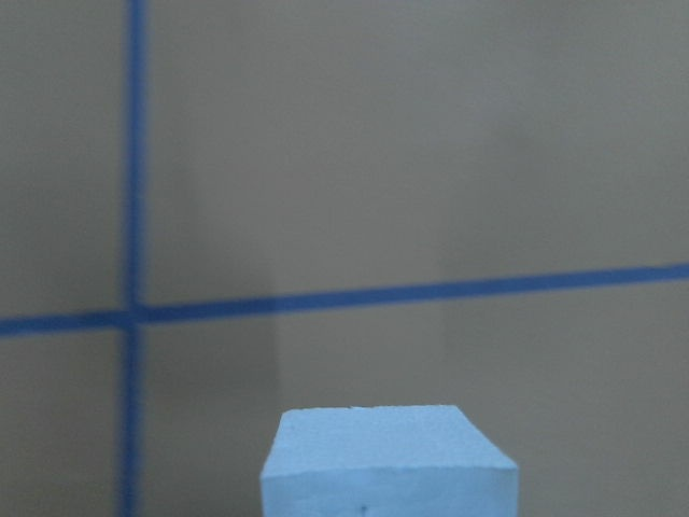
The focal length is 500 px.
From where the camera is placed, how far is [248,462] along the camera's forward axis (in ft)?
0.87

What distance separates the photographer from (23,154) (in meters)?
0.27

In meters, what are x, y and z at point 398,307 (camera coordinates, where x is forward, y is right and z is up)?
(0.280, 0.030, -0.026)

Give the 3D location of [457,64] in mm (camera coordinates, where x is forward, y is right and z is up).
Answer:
(297, 67, 117)

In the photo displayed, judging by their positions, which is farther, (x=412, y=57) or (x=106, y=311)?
(x=412, y=57)

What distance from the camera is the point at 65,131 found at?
27.1 centimetres

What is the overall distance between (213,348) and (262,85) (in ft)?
0.49

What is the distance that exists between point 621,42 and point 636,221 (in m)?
0.11

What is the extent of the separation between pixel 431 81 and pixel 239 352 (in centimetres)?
19.0

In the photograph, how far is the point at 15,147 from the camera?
267 millimetres

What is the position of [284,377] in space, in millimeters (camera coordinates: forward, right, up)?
(272, -32, -64)

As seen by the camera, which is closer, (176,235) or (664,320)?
(176,235)

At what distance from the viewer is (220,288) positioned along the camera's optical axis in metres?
0.27

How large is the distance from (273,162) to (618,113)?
0.21m

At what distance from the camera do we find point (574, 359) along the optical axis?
0.29 meters

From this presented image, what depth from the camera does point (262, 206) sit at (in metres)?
0.28

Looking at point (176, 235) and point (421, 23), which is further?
point (421, 23)

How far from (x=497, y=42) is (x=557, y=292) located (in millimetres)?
154

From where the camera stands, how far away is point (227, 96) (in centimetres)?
28.3

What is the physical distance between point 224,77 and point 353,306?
0.489ft

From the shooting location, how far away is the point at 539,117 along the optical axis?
0.981ft
